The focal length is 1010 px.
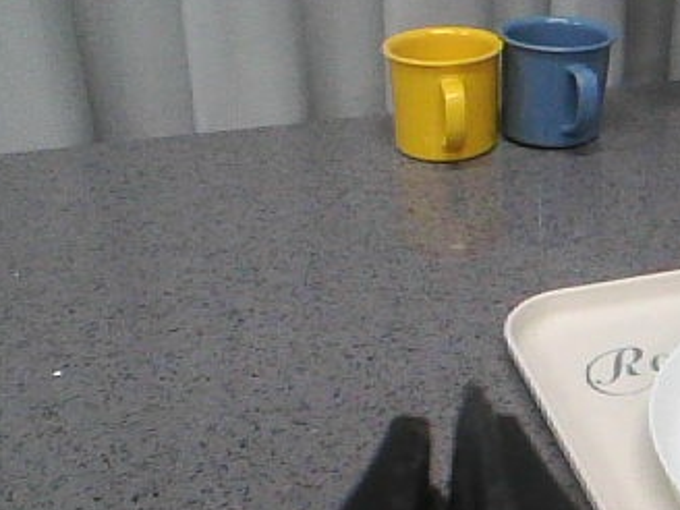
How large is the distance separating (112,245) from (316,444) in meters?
0.221

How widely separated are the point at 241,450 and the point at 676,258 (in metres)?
0.248

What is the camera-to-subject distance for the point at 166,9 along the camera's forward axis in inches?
27.30

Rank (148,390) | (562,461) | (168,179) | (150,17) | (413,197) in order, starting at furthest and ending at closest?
(150,17), (168,179), (413,197), (148,390), (562,461)

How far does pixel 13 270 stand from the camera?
558 mm

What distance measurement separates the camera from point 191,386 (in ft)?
1.457

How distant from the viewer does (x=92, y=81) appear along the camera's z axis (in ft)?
2.334

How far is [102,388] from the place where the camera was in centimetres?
45.1

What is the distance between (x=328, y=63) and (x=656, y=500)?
45.1 cm

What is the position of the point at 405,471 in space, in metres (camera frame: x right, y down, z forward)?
(0.007, 0.022, 0.105)

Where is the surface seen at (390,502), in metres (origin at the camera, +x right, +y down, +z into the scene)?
(0.005, 0.024, 0.098)

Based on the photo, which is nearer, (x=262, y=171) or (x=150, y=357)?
(x=150, y=357)

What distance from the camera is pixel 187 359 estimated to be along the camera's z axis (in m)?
0.465

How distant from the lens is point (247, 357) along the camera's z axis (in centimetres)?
46.2

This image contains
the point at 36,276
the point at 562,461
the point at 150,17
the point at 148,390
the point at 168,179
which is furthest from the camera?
the point at 150,17

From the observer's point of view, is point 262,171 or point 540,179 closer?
point 540,179

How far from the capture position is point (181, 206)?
615 millimetres

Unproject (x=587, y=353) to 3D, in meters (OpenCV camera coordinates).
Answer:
(0.108, 0.043, 0.435)

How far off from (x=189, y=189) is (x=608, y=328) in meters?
0.291

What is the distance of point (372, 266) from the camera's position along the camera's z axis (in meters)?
0.528

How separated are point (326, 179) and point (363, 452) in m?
0.266

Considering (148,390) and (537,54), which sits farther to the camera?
(537,54)

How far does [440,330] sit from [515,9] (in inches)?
13.55
